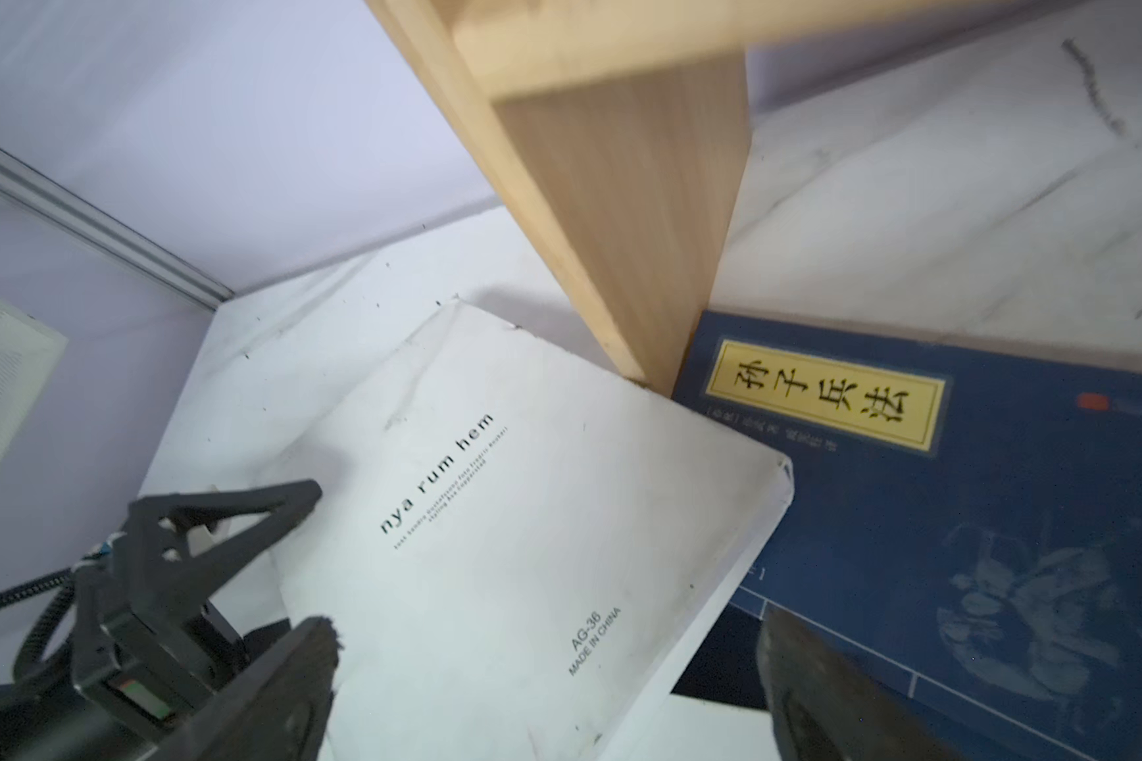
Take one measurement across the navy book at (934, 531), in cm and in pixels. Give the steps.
Real size ≈ 13.1 cm
Opposite edges: (911, 699), (961, 348)
Size in the image = √((961 - 911)² + (699 - 348)²) = 355 px
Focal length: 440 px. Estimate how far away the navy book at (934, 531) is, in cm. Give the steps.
Distance = focal length · real size / size in the image = 440 · 13.1 / 355 = 16.2 cm
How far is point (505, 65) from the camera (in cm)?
9.0
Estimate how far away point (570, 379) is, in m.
0.225
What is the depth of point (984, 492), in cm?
16.8
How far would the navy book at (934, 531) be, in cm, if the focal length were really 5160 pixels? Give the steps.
Distance = focal length · real size / size in the image = 5160 · 13.1 / 355 = 190.4 cm
